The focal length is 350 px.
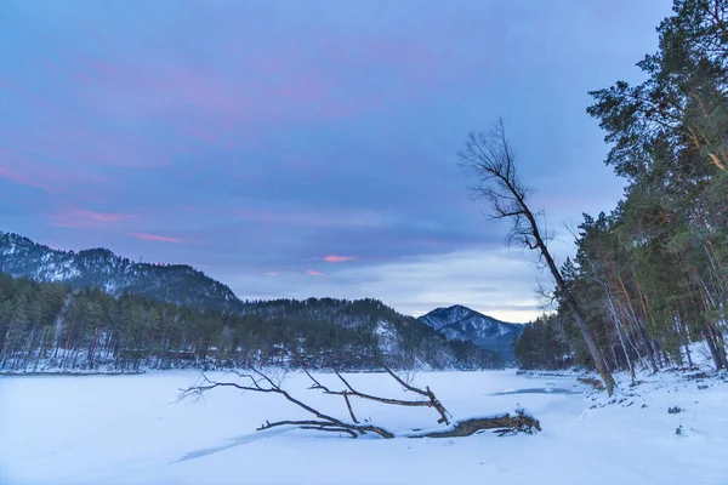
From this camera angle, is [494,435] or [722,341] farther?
[722,341]

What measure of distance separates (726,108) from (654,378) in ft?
65.7

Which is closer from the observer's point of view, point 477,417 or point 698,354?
point 477,417

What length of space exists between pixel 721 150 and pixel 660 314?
1797cm

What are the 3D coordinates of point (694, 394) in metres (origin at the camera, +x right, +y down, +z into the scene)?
(10.87, 5.01, 11.48)

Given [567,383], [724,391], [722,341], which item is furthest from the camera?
[567,383]

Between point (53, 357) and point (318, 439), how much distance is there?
9635 cm

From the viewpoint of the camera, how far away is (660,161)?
12250mm

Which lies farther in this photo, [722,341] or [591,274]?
[591,274]

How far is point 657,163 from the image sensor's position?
12.2 metres

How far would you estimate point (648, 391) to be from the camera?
1556 cm

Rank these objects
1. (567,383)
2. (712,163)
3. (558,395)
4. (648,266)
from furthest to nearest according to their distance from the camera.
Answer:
1. (567,383)
2. (558,395)
3. (648,266)
4. (712,163)

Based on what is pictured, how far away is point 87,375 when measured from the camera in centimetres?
6862

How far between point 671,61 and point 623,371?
142 feet

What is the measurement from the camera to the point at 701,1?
11320mm

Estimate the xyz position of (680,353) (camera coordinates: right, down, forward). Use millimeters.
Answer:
(23464, 8242, 25938)

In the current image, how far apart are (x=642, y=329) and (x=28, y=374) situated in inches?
3703

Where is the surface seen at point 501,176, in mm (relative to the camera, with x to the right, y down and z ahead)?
(6075, -2917, 15414)

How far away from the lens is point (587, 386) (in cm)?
3844

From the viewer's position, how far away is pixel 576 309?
1417 centimetres

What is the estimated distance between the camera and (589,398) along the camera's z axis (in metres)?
22.8

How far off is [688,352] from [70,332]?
102m

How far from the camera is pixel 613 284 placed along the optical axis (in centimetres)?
3297
